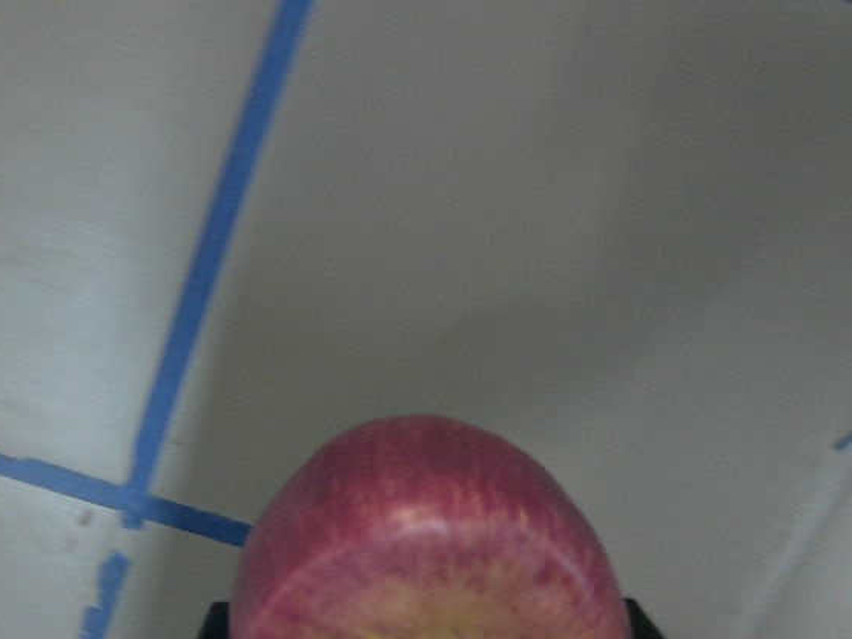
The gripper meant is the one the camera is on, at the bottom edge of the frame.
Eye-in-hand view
* **claw alignment to the apple located at (430,584):** Right by 0.000 meters / up by 0.020 meters
